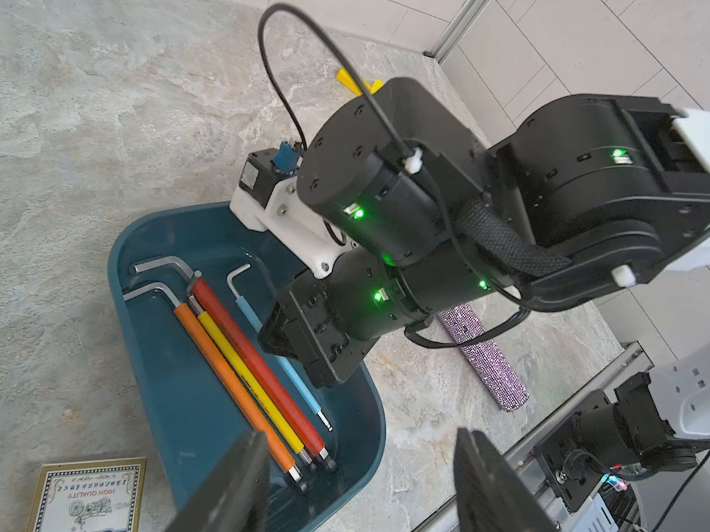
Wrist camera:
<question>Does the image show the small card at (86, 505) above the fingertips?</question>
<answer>no</answer>
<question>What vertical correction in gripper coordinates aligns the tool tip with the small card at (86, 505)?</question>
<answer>down: 17.1 centimetres</answer>
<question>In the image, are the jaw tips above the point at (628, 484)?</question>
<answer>yes</answer>
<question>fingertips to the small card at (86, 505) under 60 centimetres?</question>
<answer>yes</answer>
